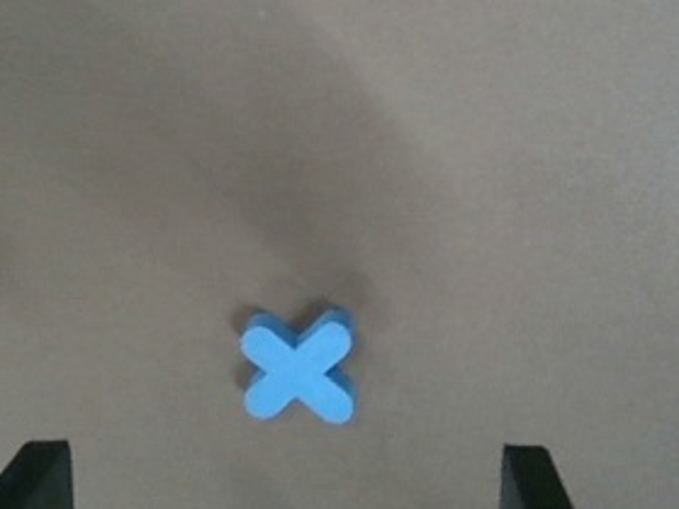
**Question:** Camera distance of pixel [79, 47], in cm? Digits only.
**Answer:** 19.8

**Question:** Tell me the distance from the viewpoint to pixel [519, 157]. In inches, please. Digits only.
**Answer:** 7.8

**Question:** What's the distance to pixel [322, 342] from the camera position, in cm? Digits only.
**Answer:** 20.8

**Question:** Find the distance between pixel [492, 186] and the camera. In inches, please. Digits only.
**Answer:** 7.9

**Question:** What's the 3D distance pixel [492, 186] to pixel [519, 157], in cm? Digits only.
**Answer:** 0.8

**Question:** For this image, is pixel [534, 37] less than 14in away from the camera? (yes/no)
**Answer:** Yes

